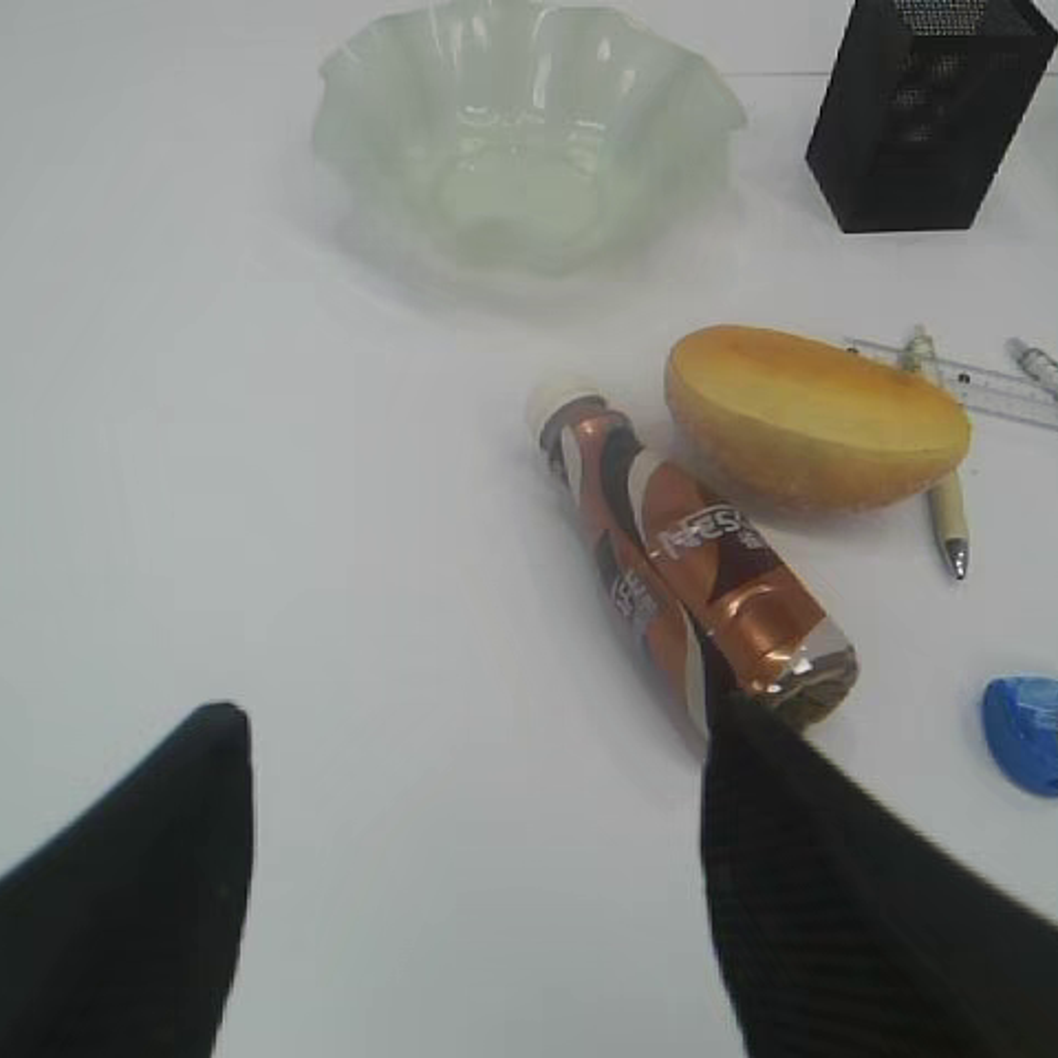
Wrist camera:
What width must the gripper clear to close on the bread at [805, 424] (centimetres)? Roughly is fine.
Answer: Roughly 6 centimetres
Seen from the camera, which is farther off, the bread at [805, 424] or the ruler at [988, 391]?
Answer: The ruler
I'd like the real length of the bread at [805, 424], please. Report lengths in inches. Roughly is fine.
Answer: Roughly 4 inches
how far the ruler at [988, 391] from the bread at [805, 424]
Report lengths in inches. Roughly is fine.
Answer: Roughly 5 inches
